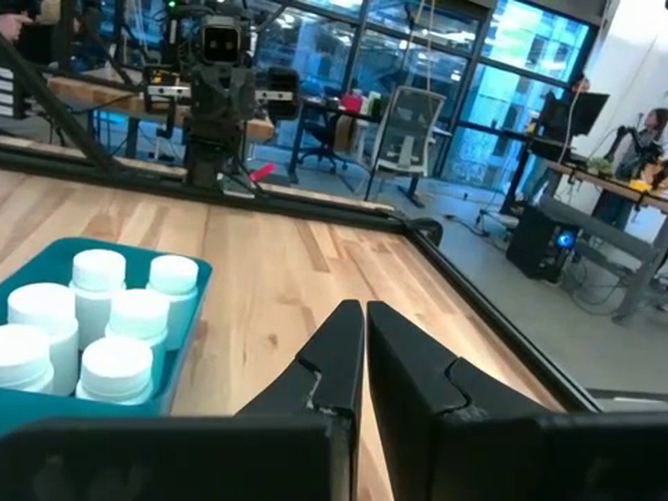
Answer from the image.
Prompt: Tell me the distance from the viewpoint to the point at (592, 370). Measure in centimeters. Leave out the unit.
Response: 238

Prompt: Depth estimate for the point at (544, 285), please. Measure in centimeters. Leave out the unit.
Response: 342

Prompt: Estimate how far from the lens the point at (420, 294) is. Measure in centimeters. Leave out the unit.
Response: 60

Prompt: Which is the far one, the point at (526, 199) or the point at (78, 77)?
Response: point at (526, 199)

